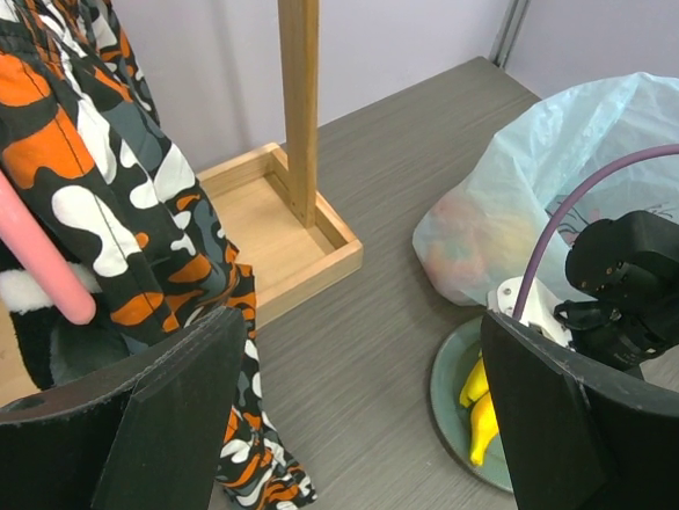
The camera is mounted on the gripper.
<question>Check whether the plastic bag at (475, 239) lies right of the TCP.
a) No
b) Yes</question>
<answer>b</answer>
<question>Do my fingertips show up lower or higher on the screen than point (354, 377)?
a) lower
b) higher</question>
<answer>b</answer>
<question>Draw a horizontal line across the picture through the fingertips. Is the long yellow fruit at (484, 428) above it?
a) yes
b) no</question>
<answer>b</answer>
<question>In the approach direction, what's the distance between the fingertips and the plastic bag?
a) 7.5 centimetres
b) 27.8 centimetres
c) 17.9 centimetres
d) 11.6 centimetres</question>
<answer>b</answer>
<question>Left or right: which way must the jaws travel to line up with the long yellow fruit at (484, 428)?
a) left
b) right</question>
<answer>b</answer>
